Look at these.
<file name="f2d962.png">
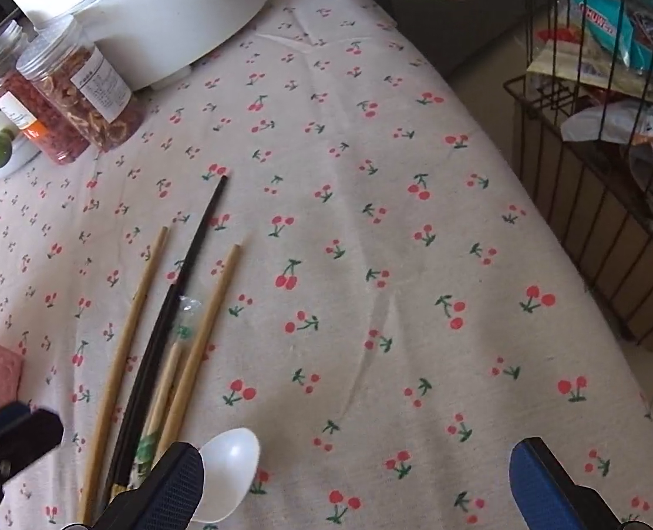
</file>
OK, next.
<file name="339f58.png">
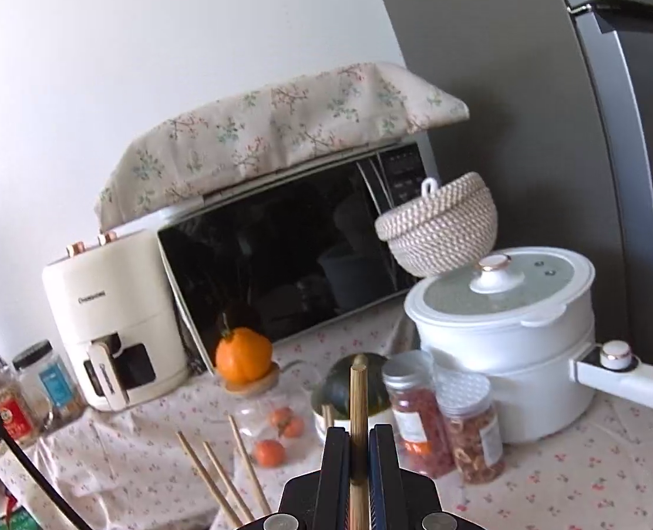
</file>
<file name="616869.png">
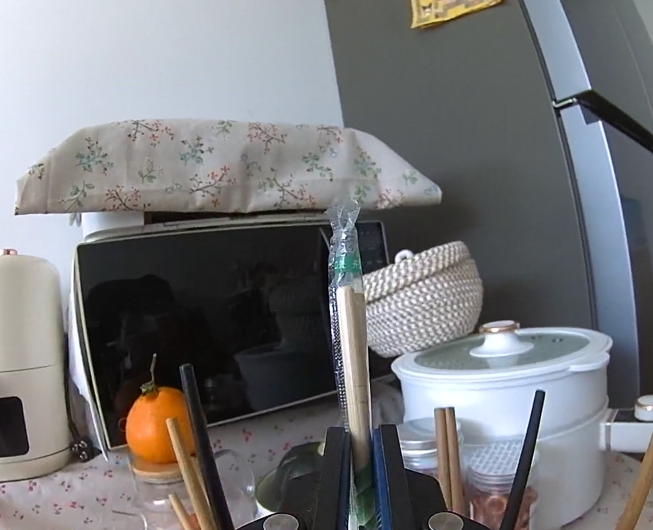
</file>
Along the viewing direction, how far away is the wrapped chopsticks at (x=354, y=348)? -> 4.0 inches
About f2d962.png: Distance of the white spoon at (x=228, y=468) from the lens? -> 7.1 inches
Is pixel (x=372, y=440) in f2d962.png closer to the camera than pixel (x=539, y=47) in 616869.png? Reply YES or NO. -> YES
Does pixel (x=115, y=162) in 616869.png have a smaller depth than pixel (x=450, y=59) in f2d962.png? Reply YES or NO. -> YES
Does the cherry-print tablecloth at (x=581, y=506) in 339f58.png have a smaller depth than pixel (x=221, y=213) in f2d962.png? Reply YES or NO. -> NO
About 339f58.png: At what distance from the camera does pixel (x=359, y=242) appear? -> 28.8 inches
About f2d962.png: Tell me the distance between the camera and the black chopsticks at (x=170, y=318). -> 9.5 inches
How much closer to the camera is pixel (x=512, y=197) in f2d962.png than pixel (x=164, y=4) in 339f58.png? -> 26.0 inches
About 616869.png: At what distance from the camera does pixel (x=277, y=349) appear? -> 22.9 inches
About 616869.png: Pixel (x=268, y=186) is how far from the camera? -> 22.9 inches
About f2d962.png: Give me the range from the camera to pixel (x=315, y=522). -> 6.6 inches
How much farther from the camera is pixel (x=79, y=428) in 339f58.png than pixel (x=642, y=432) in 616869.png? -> 15.1 inches
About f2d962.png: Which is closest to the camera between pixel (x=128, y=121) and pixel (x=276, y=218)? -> pixel (x=276, y=218)
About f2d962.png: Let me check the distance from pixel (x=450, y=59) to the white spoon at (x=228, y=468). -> 27.1 inches
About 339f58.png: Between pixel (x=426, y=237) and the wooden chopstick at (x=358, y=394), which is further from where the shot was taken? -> pixel (x=426, y=237)
